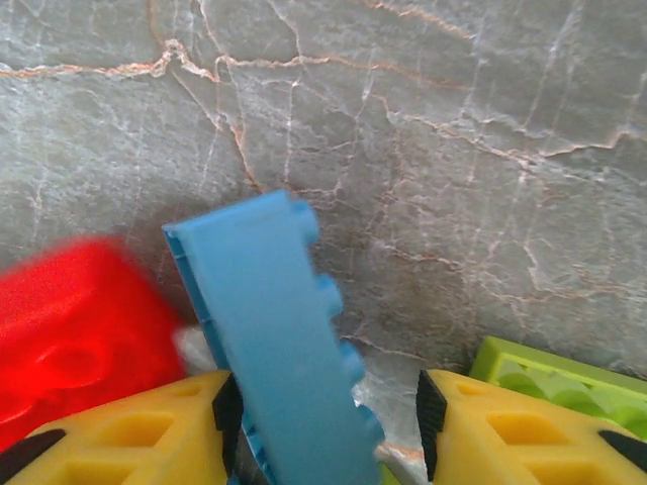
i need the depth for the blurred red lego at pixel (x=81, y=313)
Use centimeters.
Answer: 8.0 centimeters
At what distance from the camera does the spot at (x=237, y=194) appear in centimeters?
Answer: 9.7 centimeters
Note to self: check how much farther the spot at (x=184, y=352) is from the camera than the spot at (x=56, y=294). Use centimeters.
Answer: 2.6 centimeters
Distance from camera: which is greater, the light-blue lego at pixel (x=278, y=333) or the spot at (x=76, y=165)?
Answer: the spot at (x=76, y=165)
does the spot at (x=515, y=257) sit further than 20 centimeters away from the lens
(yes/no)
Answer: no
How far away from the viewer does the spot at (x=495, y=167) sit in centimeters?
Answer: 9.4 centimeters
